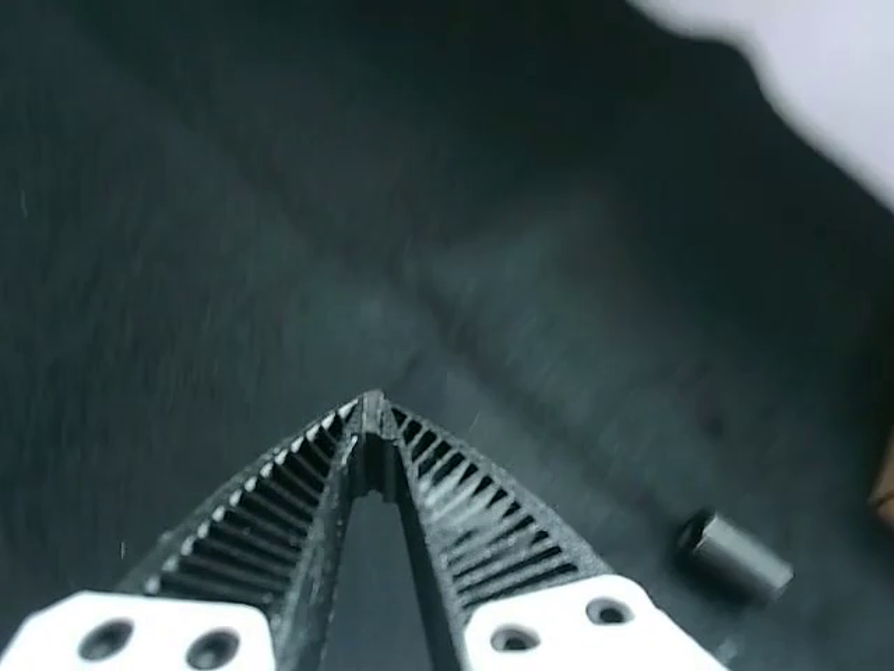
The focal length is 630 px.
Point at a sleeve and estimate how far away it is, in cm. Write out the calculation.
Location: (734, 557)
Opposite edges: (718, 581), (749, 534)
Span in pixels = √((749 − 718)² + (581 − 534)²) = 56 px
True span ≈ 2.0 cm
Depth = focal length × true span / span in pixels = 630 × 2.0 / 56 = 22.5 cm
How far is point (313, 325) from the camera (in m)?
0.23
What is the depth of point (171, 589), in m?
0.08
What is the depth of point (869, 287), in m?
0.35
